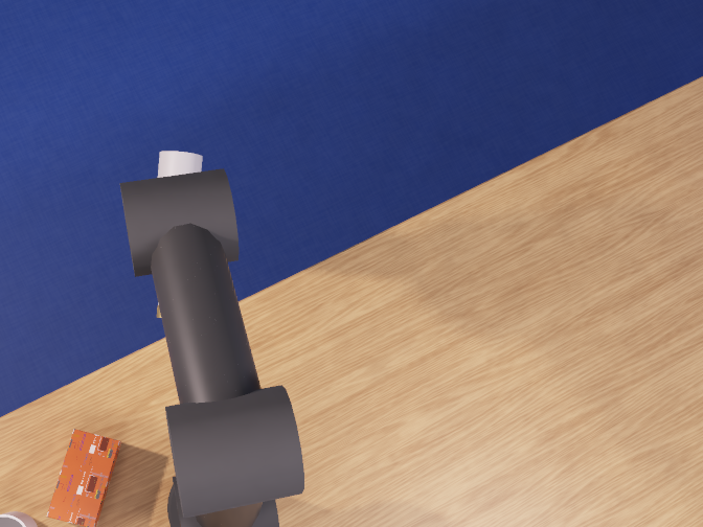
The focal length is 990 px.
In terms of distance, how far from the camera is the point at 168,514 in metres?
1.359

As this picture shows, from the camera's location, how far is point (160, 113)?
224.1 cm

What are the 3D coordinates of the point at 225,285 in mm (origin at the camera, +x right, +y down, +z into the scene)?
(-133, 24, 1039)

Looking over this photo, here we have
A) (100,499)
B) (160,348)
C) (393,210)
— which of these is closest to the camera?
(100,499)

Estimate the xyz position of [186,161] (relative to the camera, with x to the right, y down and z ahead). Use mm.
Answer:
(-228, -141, 1364)

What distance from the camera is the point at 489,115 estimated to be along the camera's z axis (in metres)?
2.395

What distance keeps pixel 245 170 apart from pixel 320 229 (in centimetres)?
21.7

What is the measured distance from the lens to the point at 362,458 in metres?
1.458

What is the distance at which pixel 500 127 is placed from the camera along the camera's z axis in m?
2.395

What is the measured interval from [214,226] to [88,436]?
419 millimetres

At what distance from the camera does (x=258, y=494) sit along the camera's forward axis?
93.3 cm

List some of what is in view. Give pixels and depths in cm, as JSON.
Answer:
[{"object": "box", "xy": [84, 479], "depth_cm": 130.7}]

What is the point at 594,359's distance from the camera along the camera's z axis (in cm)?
155.8

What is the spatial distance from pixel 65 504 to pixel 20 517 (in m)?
0.058

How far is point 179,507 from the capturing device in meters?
1.180

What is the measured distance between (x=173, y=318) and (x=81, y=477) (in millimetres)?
411

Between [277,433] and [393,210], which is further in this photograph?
[393,210]
